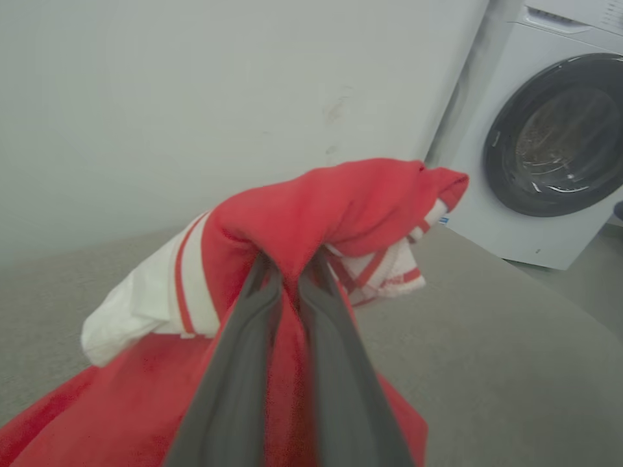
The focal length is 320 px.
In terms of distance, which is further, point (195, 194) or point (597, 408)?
point (195, 194)

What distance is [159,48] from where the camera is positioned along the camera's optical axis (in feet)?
1.376

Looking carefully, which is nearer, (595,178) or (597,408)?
(597,408)

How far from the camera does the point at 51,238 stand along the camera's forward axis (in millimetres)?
455

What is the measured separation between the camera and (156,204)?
21.15 inches

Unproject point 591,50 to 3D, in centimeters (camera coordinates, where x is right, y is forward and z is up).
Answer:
(66.3, 71.9, 43.3)

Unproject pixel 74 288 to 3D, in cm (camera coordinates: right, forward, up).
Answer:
(-21.8, 28.4, -5.1)

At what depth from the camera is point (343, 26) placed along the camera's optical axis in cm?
59.3

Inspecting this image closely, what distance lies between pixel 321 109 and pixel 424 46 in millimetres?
339

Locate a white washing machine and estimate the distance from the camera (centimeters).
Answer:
[570,130], 86.1 centimeters

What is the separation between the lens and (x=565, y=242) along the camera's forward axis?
1.050m

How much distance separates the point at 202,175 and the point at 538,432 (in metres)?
0.562

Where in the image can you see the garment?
(344, 200)

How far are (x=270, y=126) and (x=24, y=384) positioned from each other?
519mm

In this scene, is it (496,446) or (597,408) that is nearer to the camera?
(496,446)

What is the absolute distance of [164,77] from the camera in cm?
44.3

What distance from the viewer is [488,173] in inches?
35.17

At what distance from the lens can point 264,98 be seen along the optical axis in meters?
0.566

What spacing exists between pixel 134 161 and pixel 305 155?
351 millimetres
